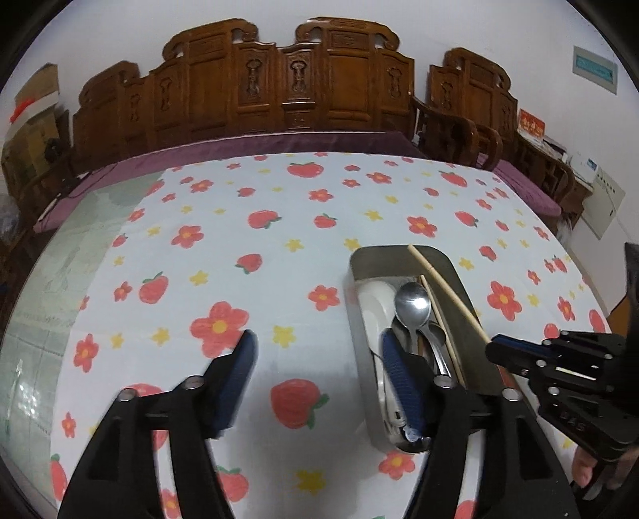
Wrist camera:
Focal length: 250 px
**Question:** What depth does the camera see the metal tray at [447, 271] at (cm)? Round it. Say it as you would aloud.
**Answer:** Twenty-six centimetres

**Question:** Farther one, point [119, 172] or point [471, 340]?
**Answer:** Point [119, 172]

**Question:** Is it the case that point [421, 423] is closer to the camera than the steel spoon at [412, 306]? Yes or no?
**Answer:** Yes

